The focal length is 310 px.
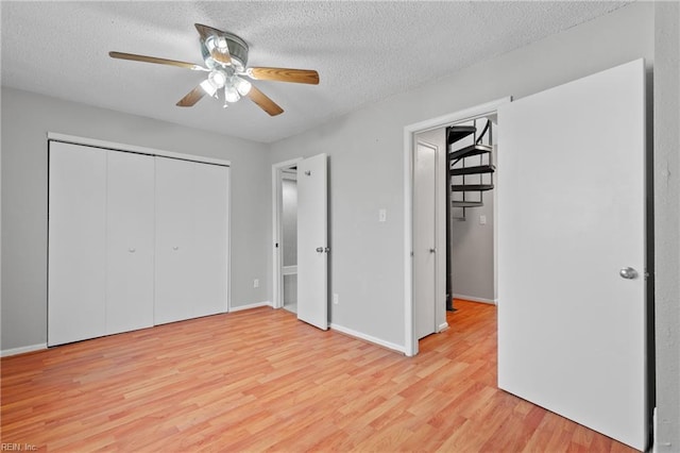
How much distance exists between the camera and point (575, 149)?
179cm

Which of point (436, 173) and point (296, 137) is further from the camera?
point (296, 137)

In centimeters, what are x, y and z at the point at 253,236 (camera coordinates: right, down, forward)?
(-126, 15, 445)

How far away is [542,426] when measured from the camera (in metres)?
1.76

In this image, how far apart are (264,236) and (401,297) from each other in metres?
2.50

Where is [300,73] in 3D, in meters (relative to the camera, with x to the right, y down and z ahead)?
(-0.25, -0.97, 1.95)

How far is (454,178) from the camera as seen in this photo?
5168mm

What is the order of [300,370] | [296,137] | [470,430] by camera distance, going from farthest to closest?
[296,137] → [300,370] → [470,430]

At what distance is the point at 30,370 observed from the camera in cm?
247

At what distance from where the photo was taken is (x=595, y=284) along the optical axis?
1713 mm

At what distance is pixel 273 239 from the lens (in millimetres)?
4465

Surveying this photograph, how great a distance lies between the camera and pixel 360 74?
99.6 inches

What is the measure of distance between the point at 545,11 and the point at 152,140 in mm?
3840

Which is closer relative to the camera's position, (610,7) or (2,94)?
(610,7)

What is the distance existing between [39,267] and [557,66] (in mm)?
4587

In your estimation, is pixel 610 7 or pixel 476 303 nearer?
pixel 610 7

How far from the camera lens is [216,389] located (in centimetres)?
217

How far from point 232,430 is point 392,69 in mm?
2726

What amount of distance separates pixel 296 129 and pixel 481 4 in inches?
101

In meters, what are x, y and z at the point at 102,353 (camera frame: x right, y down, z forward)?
(-2.18, 1.17, 2.81)

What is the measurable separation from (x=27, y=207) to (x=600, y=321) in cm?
456

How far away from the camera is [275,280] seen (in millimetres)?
4422

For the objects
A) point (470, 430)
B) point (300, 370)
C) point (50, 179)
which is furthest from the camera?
point (50, 179)
